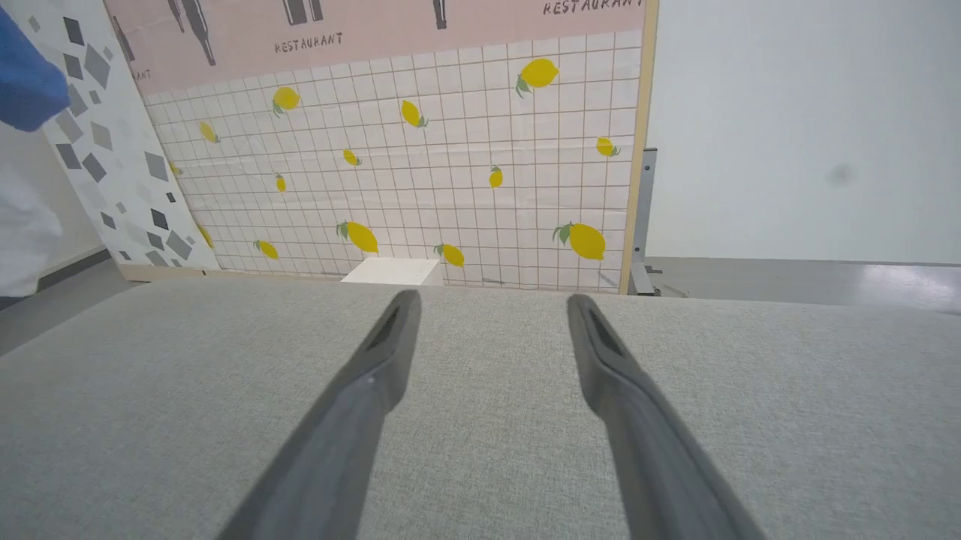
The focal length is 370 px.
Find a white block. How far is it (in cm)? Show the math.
Location: (388, 271)
Endpoints: (353, 269), (442, 273)
Span in pixels = sqrt((442 - 353)^2 + (273 - 269)^2) = 89 px
Physical span ≈ 24.1 cm
Distance from the camera = focal length * physical span / span in pixels = 370 * 24.1 / 89 = 100.2 cm
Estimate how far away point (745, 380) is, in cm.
24.9
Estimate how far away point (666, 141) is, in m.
0.883
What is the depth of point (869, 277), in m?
0.874
